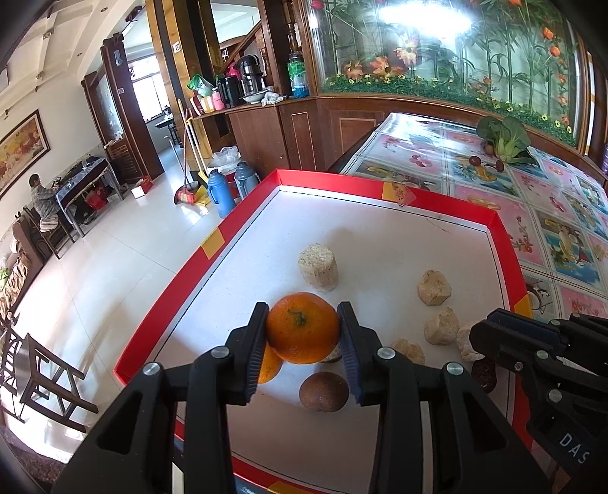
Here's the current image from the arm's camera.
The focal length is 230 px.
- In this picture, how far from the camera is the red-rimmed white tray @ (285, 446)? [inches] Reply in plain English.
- It's 3.7 inches away.
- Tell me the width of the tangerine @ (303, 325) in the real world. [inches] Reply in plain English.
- Close to 1.3 inches.
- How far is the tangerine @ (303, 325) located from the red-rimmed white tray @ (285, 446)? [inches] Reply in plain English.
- They're about 3.0 inches apart.
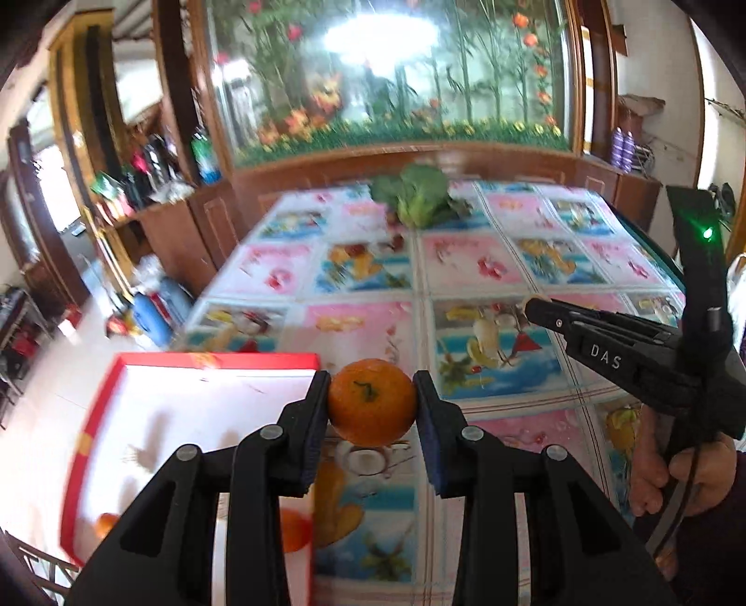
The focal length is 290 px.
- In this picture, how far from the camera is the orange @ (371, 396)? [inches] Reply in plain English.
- It's 3.8 inches away.
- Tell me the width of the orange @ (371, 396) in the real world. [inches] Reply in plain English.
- Close to 1.3 inches.
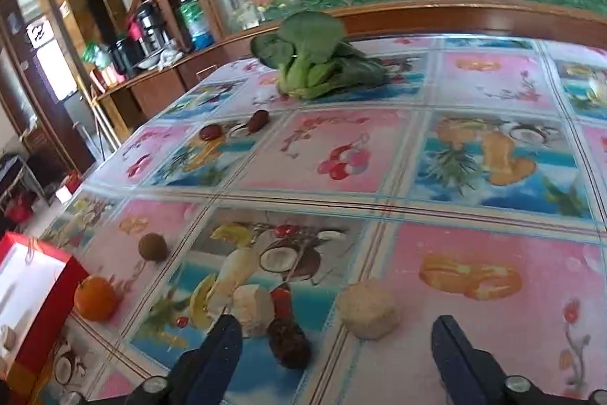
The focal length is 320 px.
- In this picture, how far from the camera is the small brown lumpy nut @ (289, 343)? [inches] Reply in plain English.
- It's 5.3 inches away.
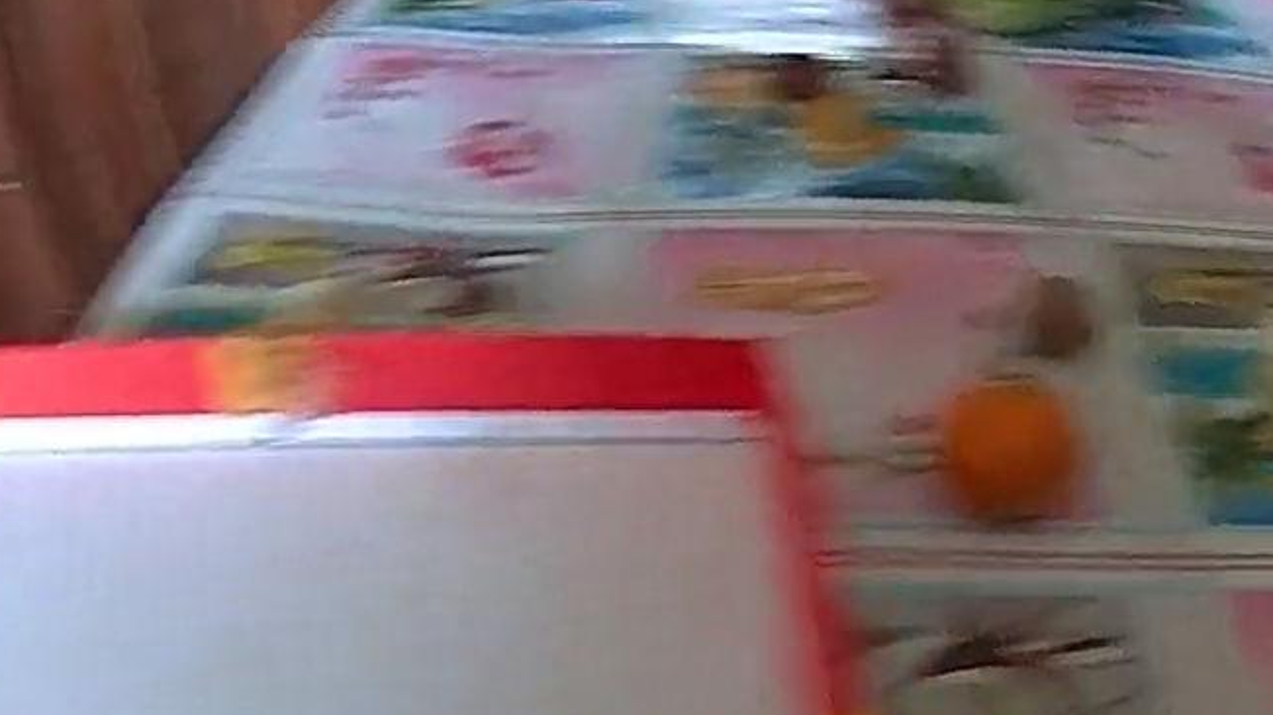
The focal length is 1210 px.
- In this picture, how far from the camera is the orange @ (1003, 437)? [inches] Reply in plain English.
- It's 10.1 inches away.
